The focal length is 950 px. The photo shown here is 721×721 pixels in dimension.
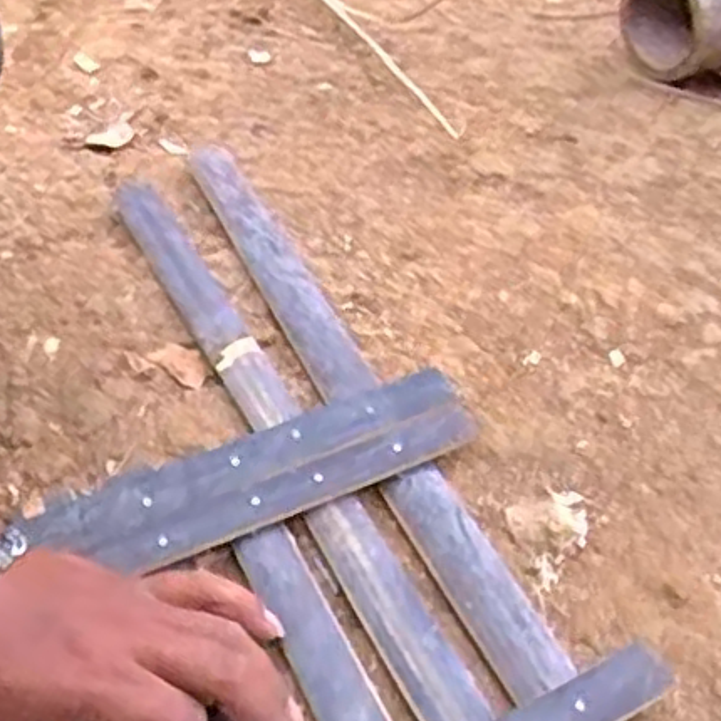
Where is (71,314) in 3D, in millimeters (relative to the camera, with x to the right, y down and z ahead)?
(-173, -28, 579)

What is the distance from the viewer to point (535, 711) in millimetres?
393

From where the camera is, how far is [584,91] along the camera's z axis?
769mm

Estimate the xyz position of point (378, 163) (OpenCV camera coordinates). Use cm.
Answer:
(1.3, -14.6, 70.2)

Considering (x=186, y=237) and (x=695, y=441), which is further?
(x=186, y=237)

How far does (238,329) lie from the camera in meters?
0.560

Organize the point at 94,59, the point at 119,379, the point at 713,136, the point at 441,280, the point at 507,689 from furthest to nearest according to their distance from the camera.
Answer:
1. the point at 94,59
2. the point at 713,136
3. the point at 441,280
4. the point at 119,379
5. the point at 507,689

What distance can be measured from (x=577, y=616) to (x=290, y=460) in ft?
0.517

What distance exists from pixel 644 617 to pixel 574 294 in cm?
22.1

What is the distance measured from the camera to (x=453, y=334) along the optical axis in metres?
0.570

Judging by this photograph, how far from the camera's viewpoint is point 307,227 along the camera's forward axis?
0.639 metres

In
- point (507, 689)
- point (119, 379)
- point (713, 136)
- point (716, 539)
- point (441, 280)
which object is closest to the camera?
point (507, 689)

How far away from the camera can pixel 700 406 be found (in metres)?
0.534

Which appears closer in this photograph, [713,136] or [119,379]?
[119,379]

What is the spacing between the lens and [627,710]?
393mm

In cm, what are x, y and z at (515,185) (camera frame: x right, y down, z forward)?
(11.1, -12.6, 67.5)

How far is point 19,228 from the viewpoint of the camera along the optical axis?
0.636m

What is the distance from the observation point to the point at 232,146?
0.707 meters

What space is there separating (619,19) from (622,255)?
0.307 meters

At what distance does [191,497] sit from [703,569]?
252mm

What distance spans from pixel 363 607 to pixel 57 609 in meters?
0.136

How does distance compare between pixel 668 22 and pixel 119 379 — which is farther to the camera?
pixel 668 22

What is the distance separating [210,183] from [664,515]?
37.2cm
